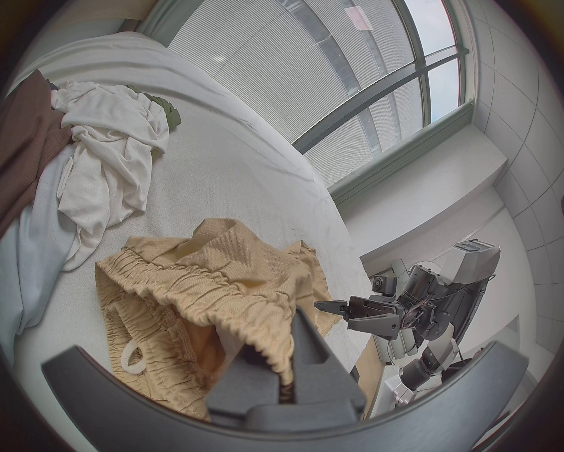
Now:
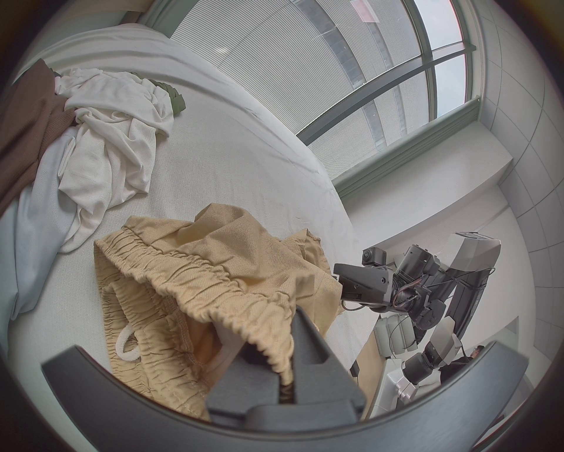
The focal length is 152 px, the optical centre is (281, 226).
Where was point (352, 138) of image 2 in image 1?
[347, 146]
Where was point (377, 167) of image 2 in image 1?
[372, 174]
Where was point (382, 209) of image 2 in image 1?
[378, 215]
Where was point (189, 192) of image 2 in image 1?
[184, 208]
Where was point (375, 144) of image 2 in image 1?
[370, 150]
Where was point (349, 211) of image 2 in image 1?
[345, 219]
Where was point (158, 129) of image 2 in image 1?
[153, 147]
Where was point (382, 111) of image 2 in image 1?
[377, 118]
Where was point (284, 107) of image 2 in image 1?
[280, 116]
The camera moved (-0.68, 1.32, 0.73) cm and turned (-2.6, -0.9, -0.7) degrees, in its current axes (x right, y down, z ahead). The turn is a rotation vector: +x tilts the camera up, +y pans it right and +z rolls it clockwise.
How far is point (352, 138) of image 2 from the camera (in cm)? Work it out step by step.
Same point in image 1: (347, 146)
Lens distortion: too large to triangulate
Depth by eye ≈ 134.8 cm
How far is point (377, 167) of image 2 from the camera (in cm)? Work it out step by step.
Same point in image 1: (372, 174)
Lens distortion: too large to triangulate
Depth by eye ≈ 158.9 cm
